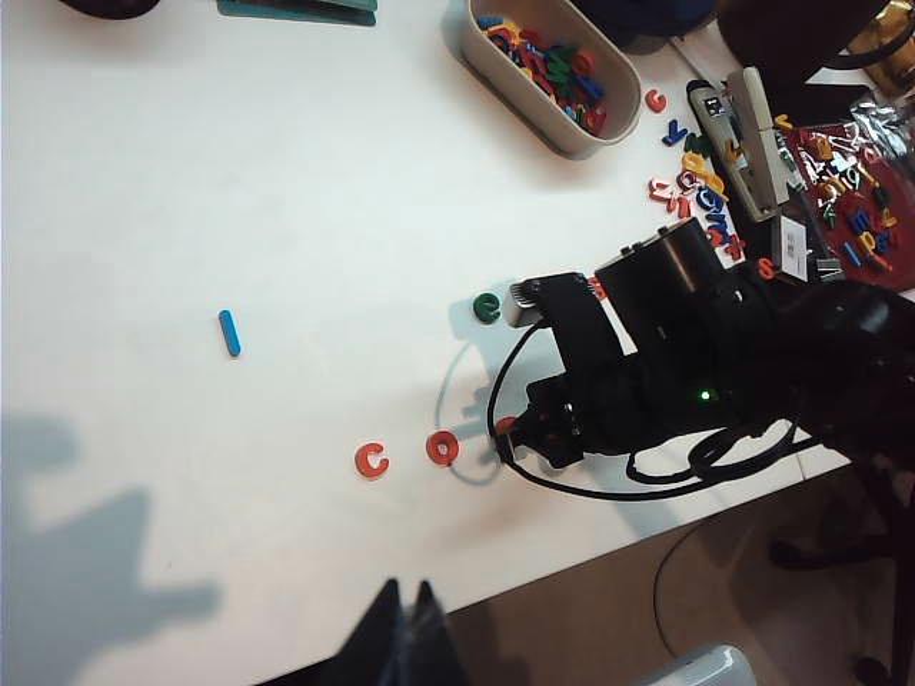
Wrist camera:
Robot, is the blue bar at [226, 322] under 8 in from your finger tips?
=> no
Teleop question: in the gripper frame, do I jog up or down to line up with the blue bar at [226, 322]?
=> down
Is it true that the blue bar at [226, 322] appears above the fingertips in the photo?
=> yes
